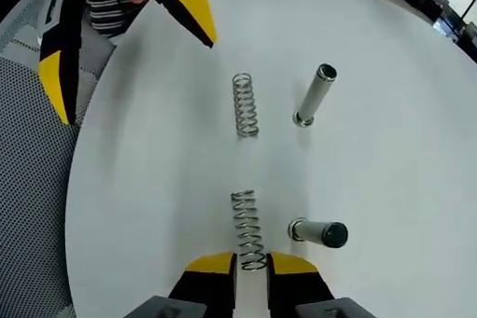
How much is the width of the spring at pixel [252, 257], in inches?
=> 0.6 inches
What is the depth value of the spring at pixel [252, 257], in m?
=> 0.120 metres
